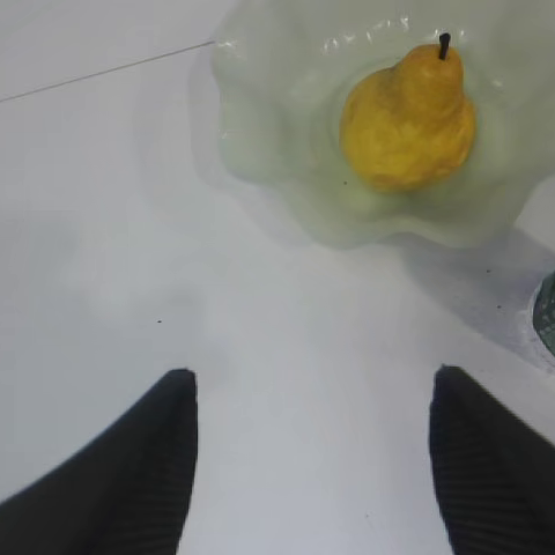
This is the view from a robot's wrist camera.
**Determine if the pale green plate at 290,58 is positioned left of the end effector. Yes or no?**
Yes.

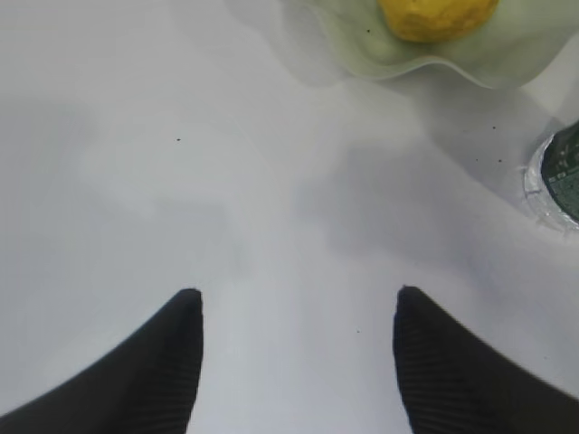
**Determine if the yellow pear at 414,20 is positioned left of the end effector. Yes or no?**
No.

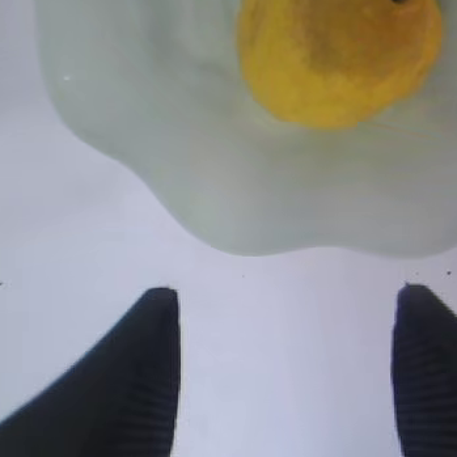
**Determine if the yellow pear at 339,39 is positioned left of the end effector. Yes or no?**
No.

